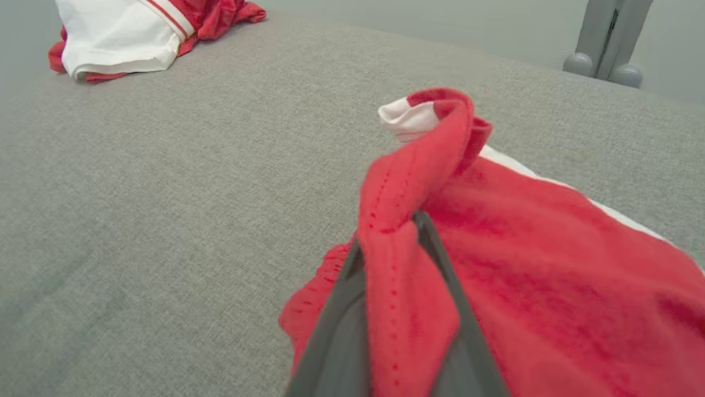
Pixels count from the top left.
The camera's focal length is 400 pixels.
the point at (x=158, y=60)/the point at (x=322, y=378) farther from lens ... point at (x=158, y=60)
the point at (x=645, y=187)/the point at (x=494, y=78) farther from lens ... point at (x=494, y=78)
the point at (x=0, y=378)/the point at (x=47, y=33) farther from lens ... point at (x=47, y=33)
